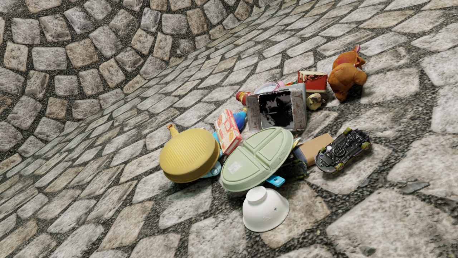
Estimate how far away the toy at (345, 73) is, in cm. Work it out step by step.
Endpoints: (327, 81), (365, 61)
True size ≈ 14.1 cm
Size in pixels = √((365 - 327)² + (81 - 61)²) = 43 px
Focal length ≈ 330 px
Distance from the camera = focal length × true size / size in pixels = 330 × 14.1 / 43 = 108.2 cm
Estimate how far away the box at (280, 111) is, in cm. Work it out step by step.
Endpoints: (246, 107), (306, 107)
True size ≈ 18.7 cm
Size in pixels = 306 - 246 = 60 px
Distance from the camera = focal length × true size / size in pixels = 330 × 18.7 / 60 = 102.8 cm
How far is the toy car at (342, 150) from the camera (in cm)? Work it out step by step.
Endpoints: (318, 168), (365, 133)
True size ≈ 14.4 cm
Size in pixels = √((365 - 318)² + (168 - 133)²) = 59 px
Distance from the camera = focal length × true size / size in pixels = 330 × 14.4 / 59 = 80.5 cm
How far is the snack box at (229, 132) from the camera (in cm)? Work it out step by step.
Endpoints: (222, 113), (233, 150)
True size ≈ 12.7 cm
Size in pixels = √((233 - 222)² + (150 - 113)²) = 39 px
Distance from the camera = focal length × true size / size in pixels = 330 × 12.7 / 39 = 107.5 cm
